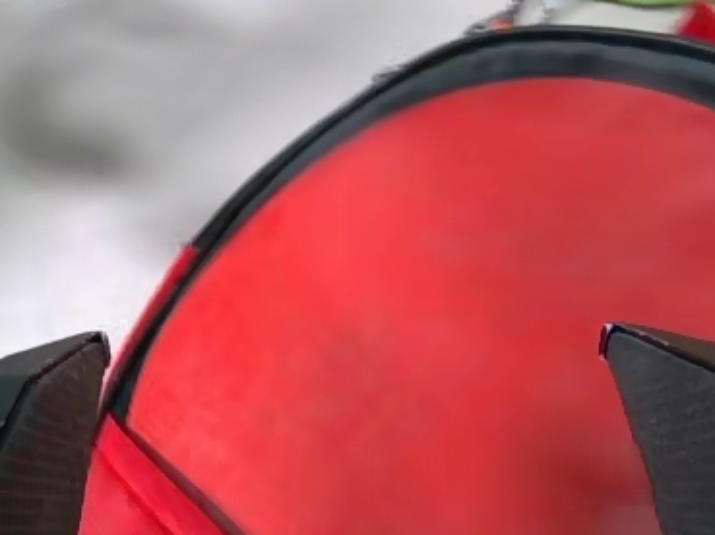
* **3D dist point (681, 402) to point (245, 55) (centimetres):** 24.2
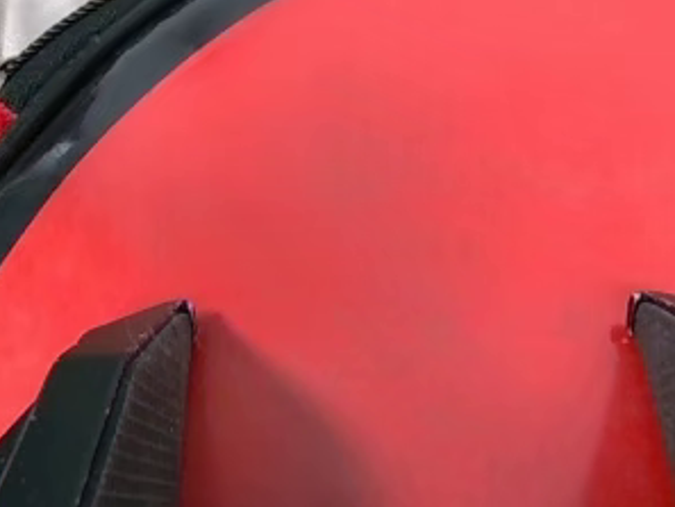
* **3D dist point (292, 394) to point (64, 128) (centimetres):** 4.7
